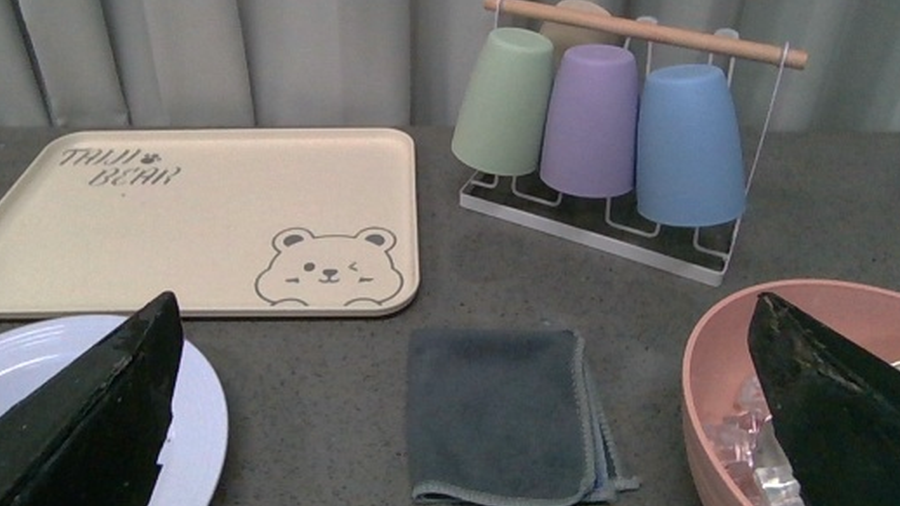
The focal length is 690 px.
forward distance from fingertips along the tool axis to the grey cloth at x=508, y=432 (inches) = 8
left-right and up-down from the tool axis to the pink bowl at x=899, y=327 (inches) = right 11; down 8
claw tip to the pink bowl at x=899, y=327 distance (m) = 0.41
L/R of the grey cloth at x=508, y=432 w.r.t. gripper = right
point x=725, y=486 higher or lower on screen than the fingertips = lower
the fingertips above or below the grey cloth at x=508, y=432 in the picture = above
